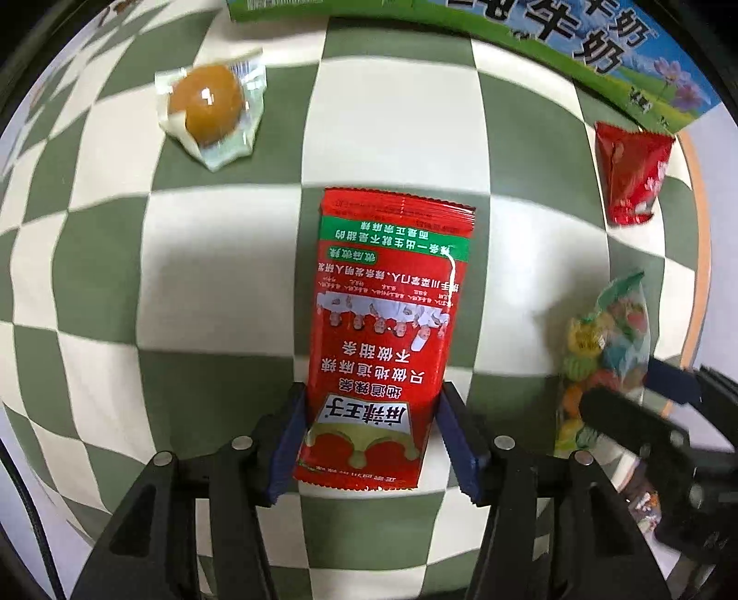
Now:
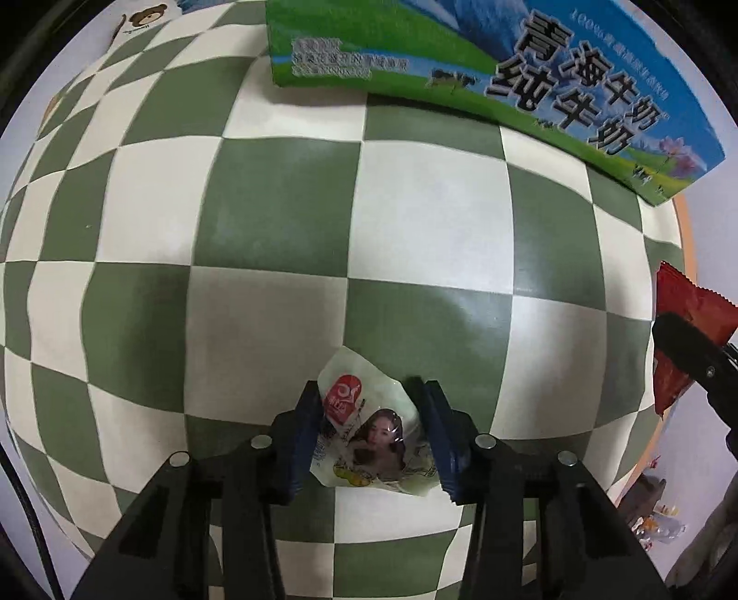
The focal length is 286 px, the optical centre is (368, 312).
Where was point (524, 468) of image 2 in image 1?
on the gripper
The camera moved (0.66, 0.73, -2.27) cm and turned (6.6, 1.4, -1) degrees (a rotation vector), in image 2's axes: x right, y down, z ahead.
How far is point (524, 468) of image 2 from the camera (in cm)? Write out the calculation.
Same point in image 1: it moves with the camera, so can't triangulate
Estimated depth ≈ 6.4 cm
